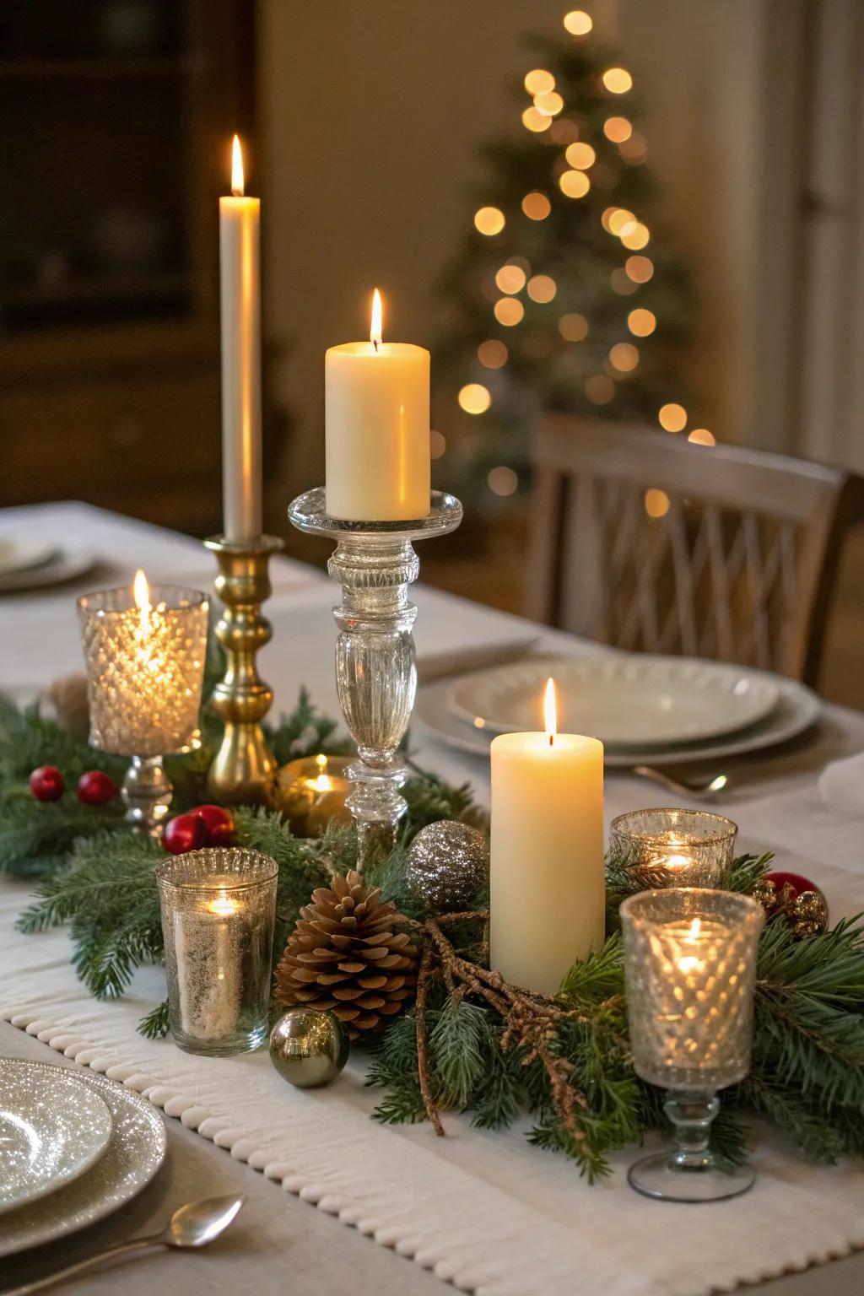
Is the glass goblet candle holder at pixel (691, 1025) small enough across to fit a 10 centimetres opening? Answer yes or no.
yes

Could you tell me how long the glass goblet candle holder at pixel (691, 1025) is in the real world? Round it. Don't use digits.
fourteen centimetres

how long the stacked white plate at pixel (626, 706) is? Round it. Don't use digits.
twenty-nine centimetres

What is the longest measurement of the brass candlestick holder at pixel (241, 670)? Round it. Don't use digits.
sixteen centimetres

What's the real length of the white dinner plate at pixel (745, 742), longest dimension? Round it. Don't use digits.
twenty-seven centimetres

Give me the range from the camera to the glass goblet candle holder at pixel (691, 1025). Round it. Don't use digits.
one hundred twenty-two centimetres

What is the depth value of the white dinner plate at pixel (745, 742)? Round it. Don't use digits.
one hundred eighty-three centimetres

